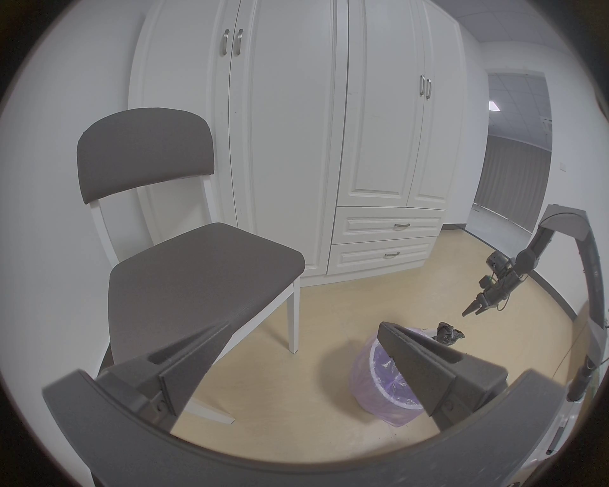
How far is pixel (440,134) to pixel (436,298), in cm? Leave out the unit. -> 90.4
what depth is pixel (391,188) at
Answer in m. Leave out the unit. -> 0.681
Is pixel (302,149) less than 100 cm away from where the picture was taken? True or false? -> True
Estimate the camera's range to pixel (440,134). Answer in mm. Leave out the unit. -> 578
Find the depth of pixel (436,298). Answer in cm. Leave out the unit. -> 78.0
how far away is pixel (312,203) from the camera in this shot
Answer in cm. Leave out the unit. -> 64.0
